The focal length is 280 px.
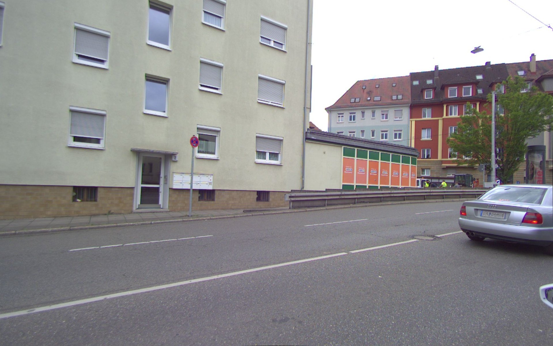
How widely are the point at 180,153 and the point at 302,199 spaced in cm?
587

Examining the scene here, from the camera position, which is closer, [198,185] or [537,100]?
[198,185]

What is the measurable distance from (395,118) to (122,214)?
47940 millimetres

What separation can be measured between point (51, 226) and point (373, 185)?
55.0ft

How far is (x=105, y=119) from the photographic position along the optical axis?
1068cm

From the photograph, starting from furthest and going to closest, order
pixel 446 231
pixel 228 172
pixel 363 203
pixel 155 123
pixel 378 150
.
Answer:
1. pixel 378 150
2. pixel 363 203
3. pixel 228 172
4. pixel 155 123
5. pixel 446 231

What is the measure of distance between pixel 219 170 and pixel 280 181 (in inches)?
133

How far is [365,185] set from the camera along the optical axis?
728 inches

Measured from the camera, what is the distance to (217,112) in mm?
13045

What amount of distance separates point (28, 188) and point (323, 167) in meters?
13.1

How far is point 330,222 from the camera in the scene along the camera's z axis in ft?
30.3

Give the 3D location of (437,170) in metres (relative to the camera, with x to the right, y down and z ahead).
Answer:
(26.04, -0.77, 46.58)

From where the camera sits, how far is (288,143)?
15.2 meters

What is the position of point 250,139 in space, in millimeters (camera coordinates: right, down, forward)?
(-1371, -1704, 13942)

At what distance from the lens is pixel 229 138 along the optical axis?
13358 mm

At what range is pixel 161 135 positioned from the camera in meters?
11.7

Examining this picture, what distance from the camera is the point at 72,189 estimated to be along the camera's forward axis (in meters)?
10.3

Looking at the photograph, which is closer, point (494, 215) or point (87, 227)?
point (494, 215)

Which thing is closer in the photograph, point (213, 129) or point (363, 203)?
point (213, 129)

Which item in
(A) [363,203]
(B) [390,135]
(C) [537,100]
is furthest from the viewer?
(B) [390,135]

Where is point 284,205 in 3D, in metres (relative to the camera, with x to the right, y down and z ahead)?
(0.33, 1.50, 14.55)

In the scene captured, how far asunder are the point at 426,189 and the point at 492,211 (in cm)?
1386

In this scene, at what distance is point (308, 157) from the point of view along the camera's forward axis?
52.5ft
